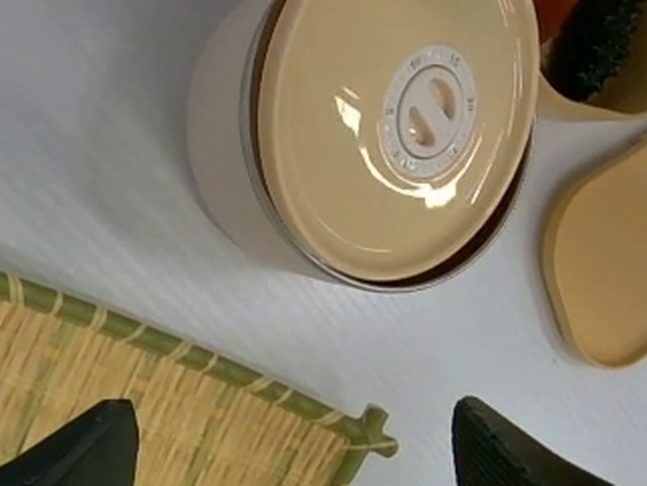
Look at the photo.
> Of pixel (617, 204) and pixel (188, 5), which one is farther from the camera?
pixel (617, 204)
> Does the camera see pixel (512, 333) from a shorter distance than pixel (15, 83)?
No.
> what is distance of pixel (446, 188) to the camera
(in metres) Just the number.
0.274
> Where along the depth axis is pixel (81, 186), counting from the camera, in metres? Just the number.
0.279
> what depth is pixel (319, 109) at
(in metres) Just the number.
0.237
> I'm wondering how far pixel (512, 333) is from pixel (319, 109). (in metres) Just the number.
0.191
